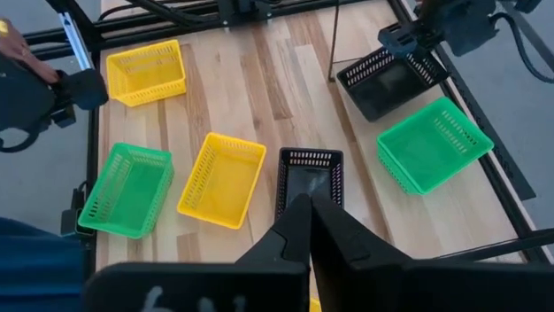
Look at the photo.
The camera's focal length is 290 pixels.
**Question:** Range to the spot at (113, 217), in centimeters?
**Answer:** 52.4 cm

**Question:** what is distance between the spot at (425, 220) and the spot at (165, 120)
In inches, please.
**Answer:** 21.1 in

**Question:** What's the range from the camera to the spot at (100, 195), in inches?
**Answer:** 20.2 in

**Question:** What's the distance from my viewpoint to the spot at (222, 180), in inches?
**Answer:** 21.5 in

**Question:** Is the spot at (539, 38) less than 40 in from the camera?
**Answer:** No

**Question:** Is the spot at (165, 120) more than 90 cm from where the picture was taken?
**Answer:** No

